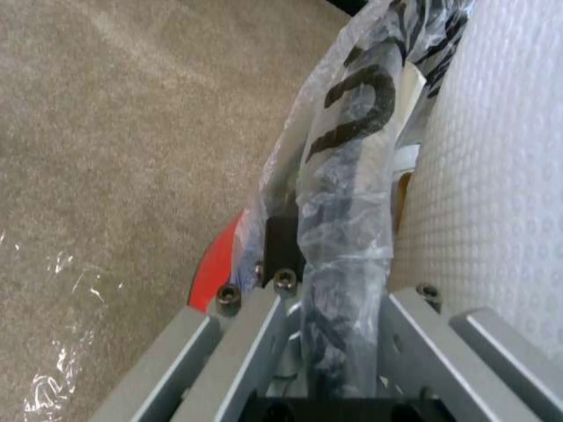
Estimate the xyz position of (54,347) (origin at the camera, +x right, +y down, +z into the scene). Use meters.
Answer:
(-0.255, 0.119, 0.318)

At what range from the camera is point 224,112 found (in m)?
0.523

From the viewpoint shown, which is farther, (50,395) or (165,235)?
(165,235)

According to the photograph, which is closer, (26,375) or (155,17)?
(26,375)

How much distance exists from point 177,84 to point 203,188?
16.3cm

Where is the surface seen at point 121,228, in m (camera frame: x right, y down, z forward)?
(-0.218, 0.021, 0.388)

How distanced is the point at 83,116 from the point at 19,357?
0.836 feet

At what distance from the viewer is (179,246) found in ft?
1.340

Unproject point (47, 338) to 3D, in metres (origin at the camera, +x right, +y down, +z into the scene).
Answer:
(-0.263, 0.111, 0.319)

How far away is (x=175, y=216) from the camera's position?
0.421m

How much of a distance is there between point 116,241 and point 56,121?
166mm

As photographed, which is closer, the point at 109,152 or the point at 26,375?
the point at 26,375

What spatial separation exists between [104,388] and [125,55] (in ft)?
1.297

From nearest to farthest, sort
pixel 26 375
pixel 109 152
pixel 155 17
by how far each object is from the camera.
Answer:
pixel 26 375 → pixel 109 152 → pixel 155 17

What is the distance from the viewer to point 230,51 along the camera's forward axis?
58.4cm

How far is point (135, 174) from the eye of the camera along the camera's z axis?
422mm

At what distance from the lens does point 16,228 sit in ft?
1.133

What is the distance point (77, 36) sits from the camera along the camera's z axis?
1.541 feet

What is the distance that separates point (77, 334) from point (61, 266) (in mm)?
67

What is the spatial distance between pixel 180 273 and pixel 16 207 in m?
0.207

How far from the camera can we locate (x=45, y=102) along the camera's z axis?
0.412 metres

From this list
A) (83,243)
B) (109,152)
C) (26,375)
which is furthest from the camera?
(109,152)

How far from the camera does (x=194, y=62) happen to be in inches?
21.30
